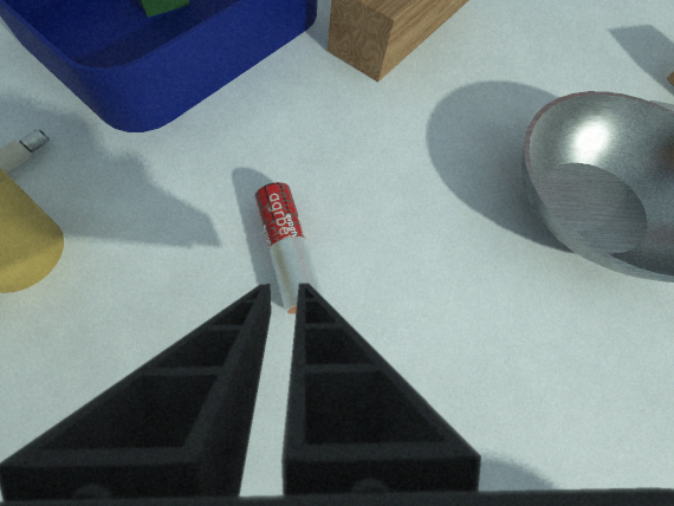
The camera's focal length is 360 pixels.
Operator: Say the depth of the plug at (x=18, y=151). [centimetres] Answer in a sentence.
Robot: From the viewpoint of this photo, the plug at (x=18, y=151) is 20.0 centimetres away.
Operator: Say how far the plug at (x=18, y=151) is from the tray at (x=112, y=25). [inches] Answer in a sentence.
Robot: A string stretched from the plug at (x=18, y=151) to the tray at (x=112, y=25) would measure 5.1 inches.
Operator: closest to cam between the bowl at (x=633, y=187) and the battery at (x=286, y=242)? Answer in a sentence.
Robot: When the bowl at (x=633, y=187) and the battery at (x=286, y=242) are compared by distance to the camera, the closer is the battery.
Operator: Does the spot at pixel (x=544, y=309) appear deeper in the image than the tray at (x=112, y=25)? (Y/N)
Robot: N.
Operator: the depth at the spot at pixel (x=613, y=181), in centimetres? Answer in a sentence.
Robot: From the viewpoint of this photo, the spot at pixel (x=613, y=181) is 24.3 centimetres away.
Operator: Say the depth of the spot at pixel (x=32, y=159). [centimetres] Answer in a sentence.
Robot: The camera sees the spot at pixel (x=32, y=159) at a depth of 21.0 centimetres.
